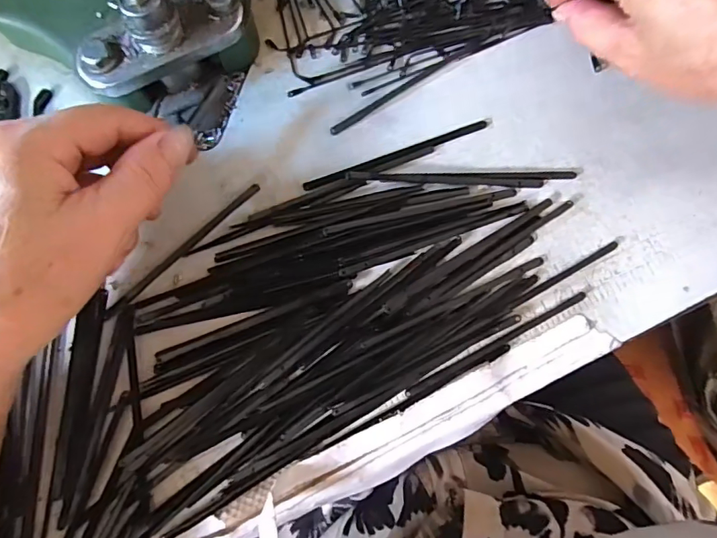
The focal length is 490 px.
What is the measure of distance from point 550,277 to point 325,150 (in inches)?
5.12

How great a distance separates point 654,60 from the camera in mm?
213

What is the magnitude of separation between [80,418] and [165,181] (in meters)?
0.121

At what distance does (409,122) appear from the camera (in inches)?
10.12

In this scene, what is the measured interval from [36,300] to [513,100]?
9.36 inches

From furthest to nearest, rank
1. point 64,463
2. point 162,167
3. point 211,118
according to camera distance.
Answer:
point 211,118 → point 64,463 → point 162,167

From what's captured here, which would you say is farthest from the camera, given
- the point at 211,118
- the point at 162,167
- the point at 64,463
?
the point at 211,118

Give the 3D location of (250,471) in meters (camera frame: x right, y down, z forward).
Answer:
(-0.050, 0.092, 0.223)

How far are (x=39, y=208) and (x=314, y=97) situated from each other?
146mm

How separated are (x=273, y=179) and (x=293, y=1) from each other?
10.1 cm

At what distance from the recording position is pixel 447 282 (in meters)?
0.242

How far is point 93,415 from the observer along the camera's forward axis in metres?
0.225

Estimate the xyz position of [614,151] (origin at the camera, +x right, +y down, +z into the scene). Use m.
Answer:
(0.133, -0.061, 0.260)

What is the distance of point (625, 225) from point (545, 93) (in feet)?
0.264

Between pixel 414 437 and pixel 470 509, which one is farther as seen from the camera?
pixel 470 509

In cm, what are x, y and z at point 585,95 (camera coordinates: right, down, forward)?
(12.0, -9.2, 26.5)

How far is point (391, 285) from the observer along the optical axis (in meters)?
0.239

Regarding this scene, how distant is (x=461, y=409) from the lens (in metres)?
0.233

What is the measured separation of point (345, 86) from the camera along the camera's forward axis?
258 mm

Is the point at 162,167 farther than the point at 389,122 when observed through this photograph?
No

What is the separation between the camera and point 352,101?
0.845 feet

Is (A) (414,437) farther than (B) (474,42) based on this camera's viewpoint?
No

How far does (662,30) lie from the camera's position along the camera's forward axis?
0.200 m
